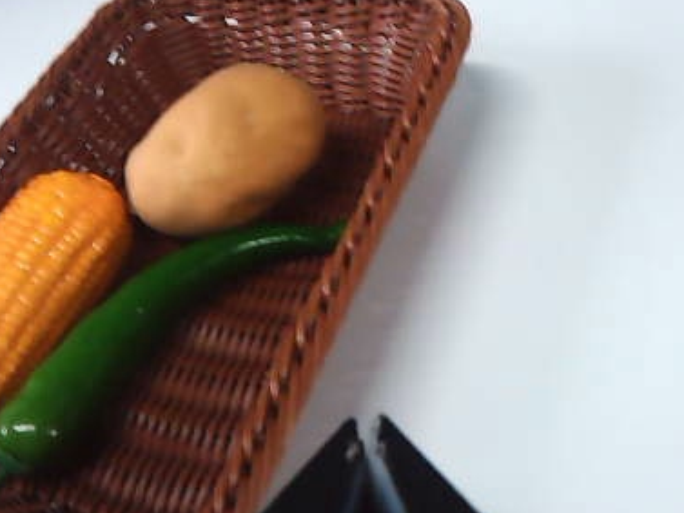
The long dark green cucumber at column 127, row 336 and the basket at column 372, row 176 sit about 4.4 inches from each other.
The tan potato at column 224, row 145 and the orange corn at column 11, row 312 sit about 4.1 inches from each other.
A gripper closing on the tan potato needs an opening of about 2.3 inches.
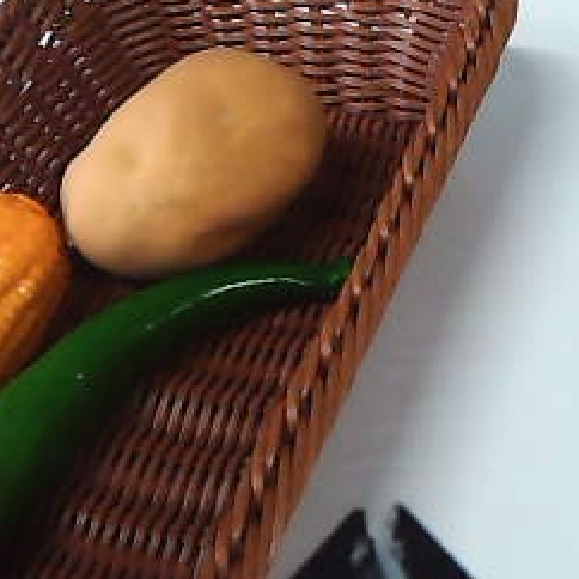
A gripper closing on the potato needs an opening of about 2.3 inches.
